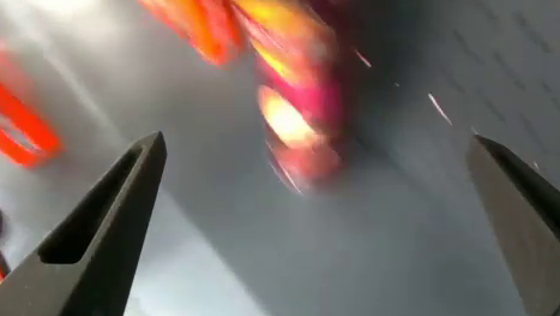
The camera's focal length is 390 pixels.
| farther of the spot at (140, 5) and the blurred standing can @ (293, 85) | The spot at (140, 5) |
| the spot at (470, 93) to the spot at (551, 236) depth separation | 17.3 cm |
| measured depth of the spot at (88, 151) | 37.0 cm |
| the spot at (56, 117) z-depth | 39.5 cm |
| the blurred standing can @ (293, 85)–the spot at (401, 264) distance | 15.7 cm |
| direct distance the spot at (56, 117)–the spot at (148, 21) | 15.2 cm |
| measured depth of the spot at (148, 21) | 45.9 cm |
